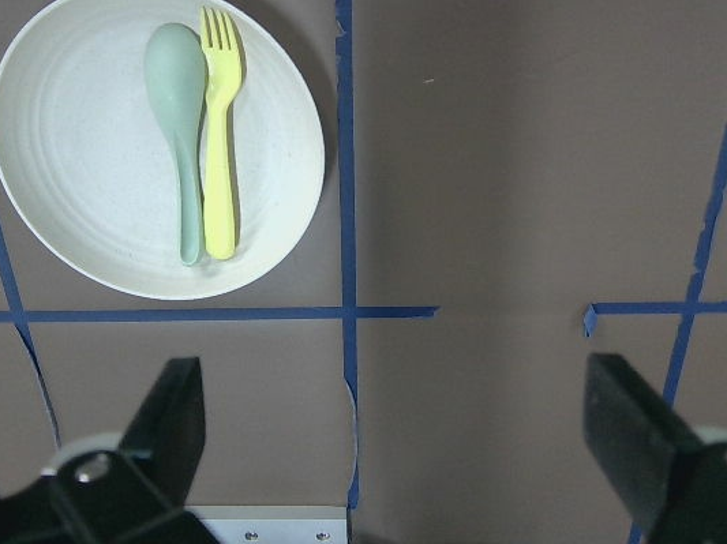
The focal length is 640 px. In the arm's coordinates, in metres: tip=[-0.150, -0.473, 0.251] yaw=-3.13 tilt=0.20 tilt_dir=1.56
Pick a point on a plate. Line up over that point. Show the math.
Plate: pixel (77, 162)
Spot straight below the gripper: (375, 113)
Gap right in the image ≈ -0.188 m
Gap up in the image ≈ -0.026 m
Image right, in the arm's axes = (cos(yaw), sin(yaw)) = (cos(-3.13), sin(-3.13)) = (-1.000, -0.012)
Image up, in the arm's axes = (-sin(yaw), cos(yaw)) = (0.012, -1.000)
Move = gap right · image right + gap up · image up = -0.188 · (-1.000, -0.012) + (-0.026) · (0.012, -1.000) = (0.188, 0.028) m
New position = tip + move = (-0.150, -0.473) + (0.188, 0.028) = (0.038, -0.445) m
Distance to move = √(0.188² + 0.028²) = 0.190 m
Lined up already (within 0.02 m)? 0.190 ≥ 0.02, so no
